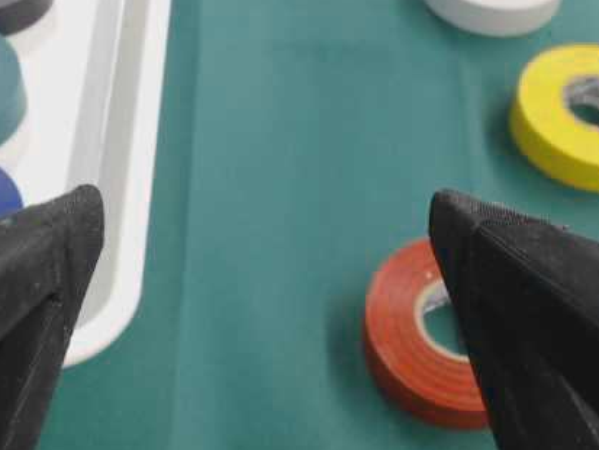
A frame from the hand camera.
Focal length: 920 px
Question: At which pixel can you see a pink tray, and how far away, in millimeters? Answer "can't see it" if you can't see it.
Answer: can't see it

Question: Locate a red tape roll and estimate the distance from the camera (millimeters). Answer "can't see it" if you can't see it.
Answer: (418, 340), 346 millimeters

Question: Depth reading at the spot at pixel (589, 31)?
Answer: roughly 474 millimeters

